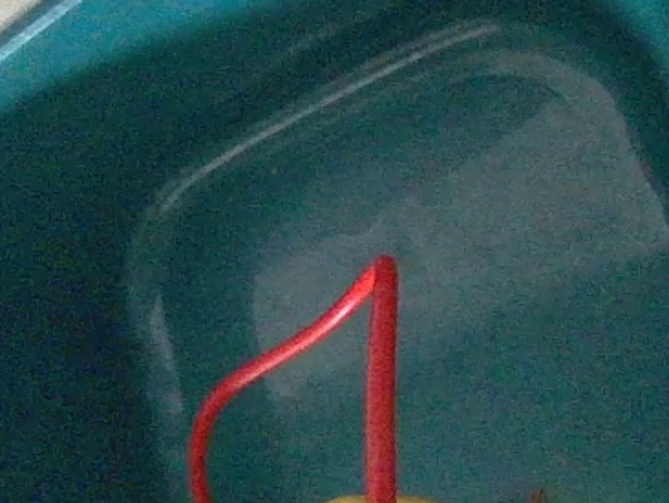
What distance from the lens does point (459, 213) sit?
160 mm

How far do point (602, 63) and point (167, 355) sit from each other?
12.8 cm

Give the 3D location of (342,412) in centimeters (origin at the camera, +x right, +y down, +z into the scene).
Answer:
(0.2, 3.8, 16.8)

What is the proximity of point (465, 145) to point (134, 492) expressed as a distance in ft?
0.38

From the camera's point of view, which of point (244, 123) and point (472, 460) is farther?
point (244, 123)

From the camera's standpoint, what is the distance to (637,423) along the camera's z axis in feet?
0.46

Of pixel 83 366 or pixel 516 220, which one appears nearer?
pixel 516 220

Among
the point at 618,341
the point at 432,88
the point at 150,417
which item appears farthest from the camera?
the point at 150,417

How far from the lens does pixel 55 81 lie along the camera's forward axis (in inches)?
5.97

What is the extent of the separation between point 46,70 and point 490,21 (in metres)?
0.09

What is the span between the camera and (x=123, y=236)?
7.60 inches

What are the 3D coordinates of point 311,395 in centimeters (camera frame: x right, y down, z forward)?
(-0.5, 3.5, 17.2)

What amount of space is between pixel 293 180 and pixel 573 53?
0.07 metres

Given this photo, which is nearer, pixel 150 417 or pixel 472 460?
pixel 472 460

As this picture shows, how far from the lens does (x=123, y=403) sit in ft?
0.60

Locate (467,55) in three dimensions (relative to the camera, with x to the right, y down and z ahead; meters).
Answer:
(0.030, -0.044, 0.160)

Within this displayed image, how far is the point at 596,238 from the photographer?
0.15 m

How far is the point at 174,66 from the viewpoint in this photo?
157 mm

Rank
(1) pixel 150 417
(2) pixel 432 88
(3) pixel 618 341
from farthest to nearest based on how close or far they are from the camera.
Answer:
(1) pixel 150 417 → (2) pixel 432 88 → (3) pixel 618 341

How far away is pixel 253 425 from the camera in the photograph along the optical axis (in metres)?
0.18

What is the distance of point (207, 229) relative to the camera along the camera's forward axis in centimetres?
19.1

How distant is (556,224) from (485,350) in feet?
0.10

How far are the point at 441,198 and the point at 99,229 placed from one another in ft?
0.29
